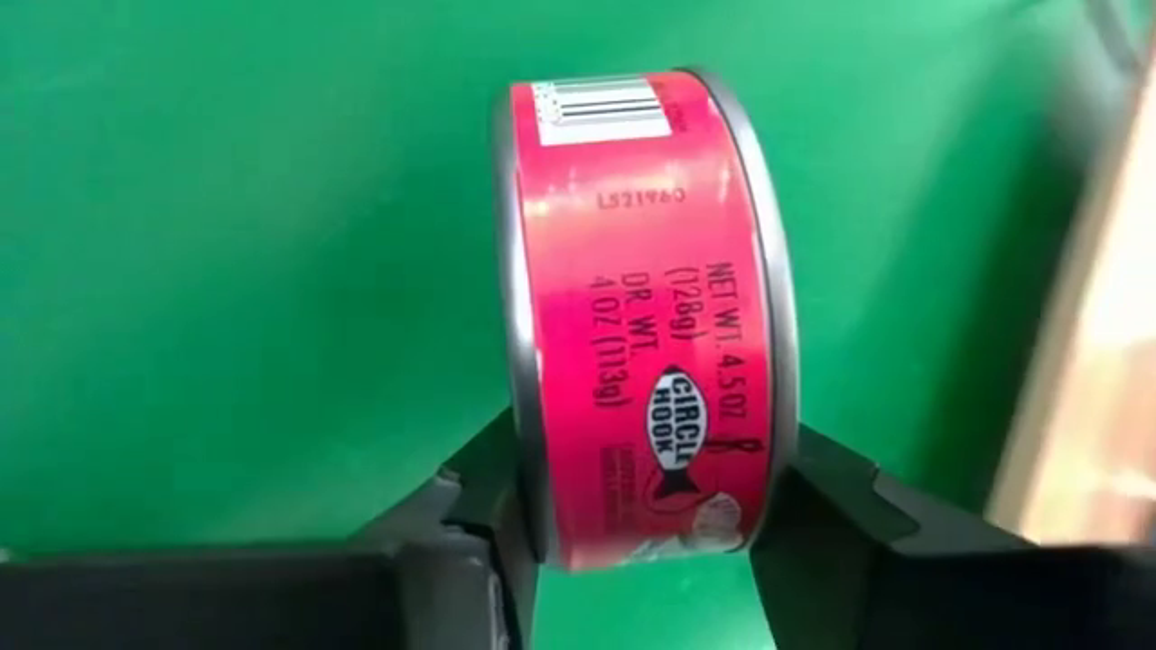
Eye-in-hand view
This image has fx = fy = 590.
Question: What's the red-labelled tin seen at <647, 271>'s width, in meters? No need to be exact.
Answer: The red-labelled tin seen at <647, 271>: about 0.03 m.

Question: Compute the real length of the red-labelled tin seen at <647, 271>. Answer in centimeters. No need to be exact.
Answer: close to 7 cm

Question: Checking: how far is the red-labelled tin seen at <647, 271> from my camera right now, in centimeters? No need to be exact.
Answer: 7 cm.

